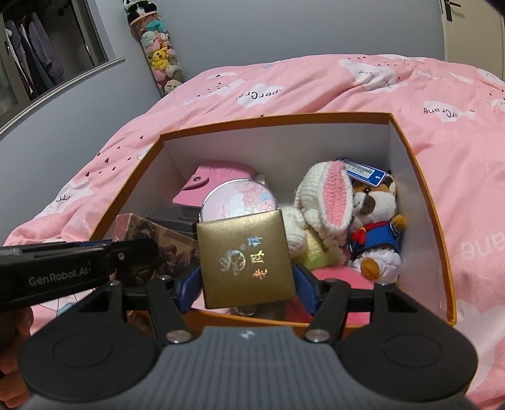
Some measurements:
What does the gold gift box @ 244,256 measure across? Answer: 0.052 m
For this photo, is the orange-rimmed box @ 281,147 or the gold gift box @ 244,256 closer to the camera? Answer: The gold gift box
